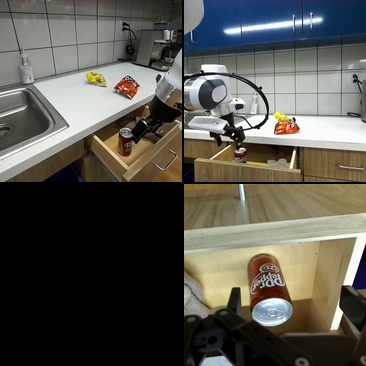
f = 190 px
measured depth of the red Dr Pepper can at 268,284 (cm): 25
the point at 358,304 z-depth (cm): 14
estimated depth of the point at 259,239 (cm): 18
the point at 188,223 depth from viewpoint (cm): 17
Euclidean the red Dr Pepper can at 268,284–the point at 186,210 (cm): 13
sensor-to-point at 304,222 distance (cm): 18
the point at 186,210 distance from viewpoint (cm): 20
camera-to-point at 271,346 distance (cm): 8
